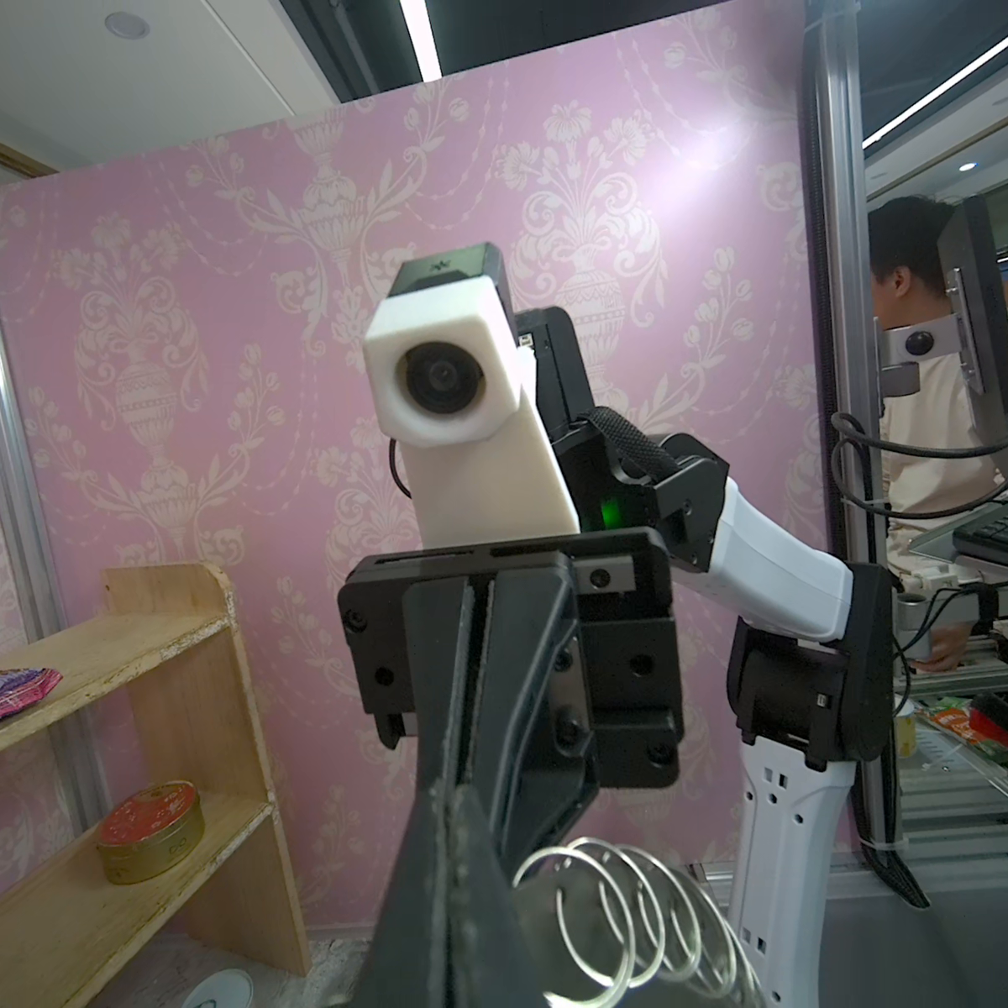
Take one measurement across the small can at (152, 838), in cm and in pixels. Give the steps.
True size ≈ 8.8 cm
Edges: (135, 794), (165, 869)
Size in the image = √((165 - 135)² + (869 - 794)²) = 81 px
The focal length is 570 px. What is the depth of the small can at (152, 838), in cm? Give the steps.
Depth = focal length × true size / size in the image = 570 × 8.8 / 81 = 61.9 cm
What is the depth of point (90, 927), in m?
0.51
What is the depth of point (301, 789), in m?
0.78
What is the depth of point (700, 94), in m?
0.60
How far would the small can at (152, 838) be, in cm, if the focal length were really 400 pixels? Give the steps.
Depth = focal length × true size / size in the image = 400 × 8.8 / 81 = 43.5 cm
